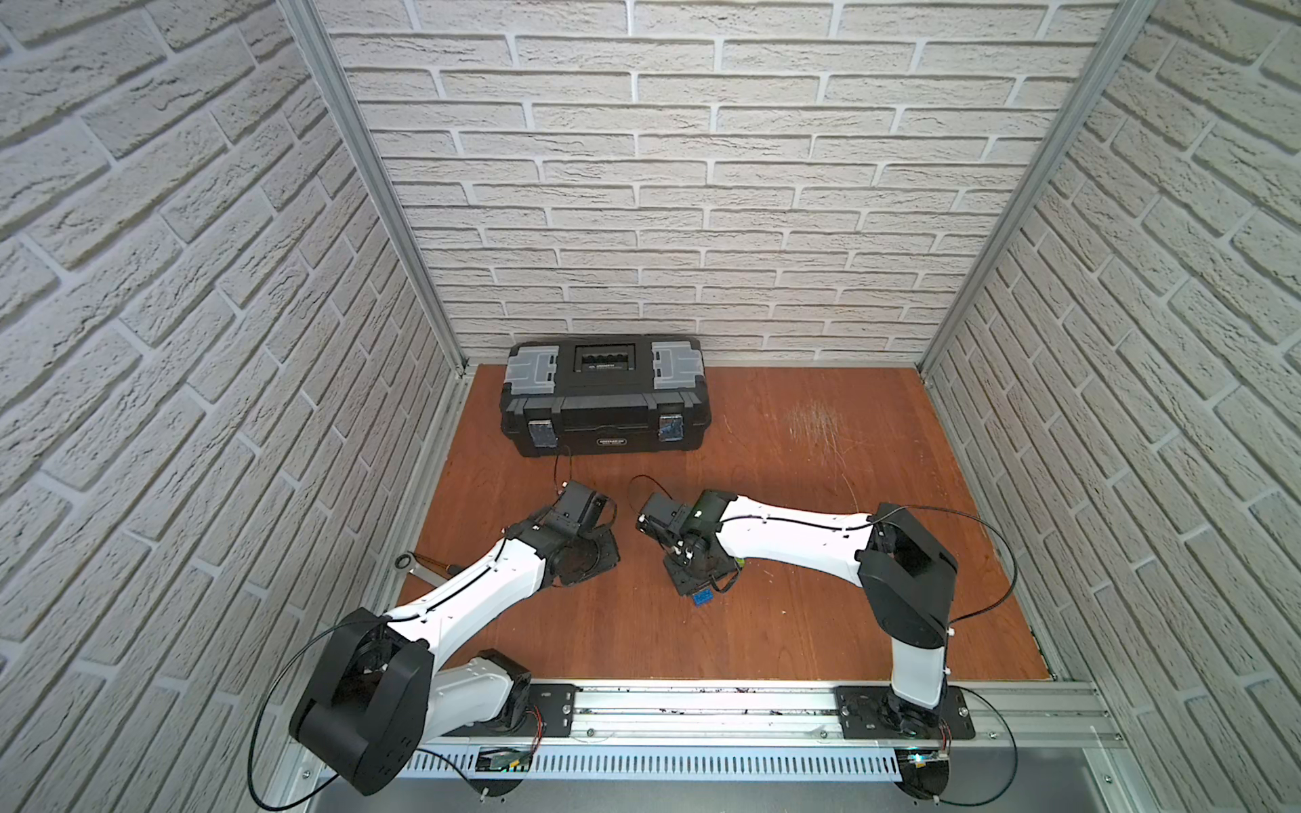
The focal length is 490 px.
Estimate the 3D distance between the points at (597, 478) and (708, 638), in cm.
37.7
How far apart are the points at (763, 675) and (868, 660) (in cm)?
17.6
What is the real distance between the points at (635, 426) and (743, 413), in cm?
29.6
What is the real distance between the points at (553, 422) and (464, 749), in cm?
53.3
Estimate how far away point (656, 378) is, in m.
0.960
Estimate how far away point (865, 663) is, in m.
0.807
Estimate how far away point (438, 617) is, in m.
0.468
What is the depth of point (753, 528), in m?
0.575
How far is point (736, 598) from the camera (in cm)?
87.2
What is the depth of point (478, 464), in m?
1.042
